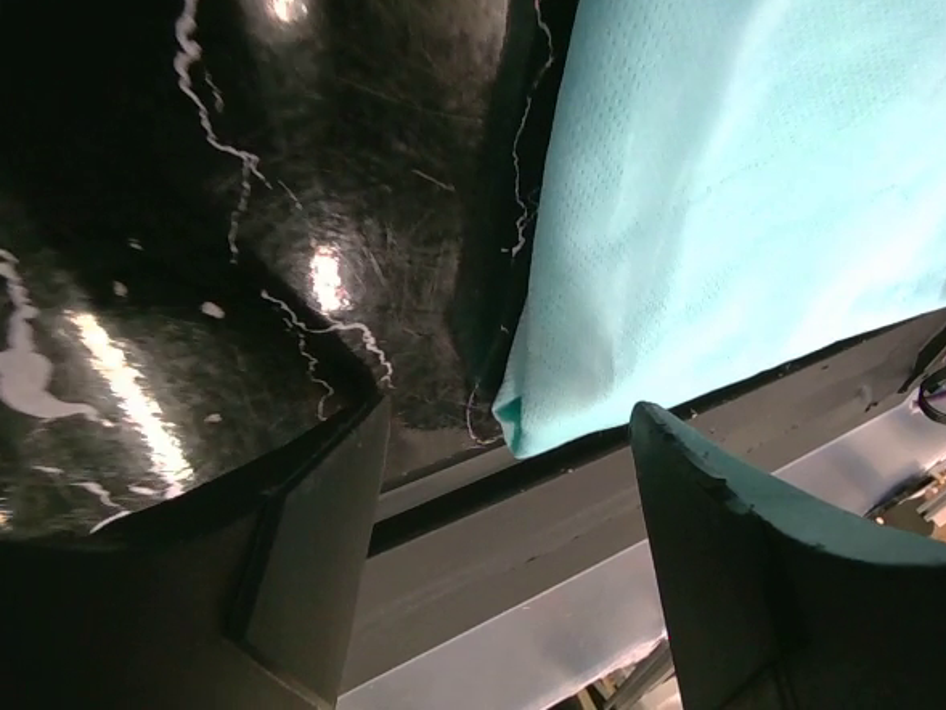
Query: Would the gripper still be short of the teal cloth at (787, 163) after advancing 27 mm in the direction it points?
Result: Yes
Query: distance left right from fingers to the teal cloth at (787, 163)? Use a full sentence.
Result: Relative to the jaws, the side-to-side position of the teal cloth at (787, 163) is 6.5 cm to the right.
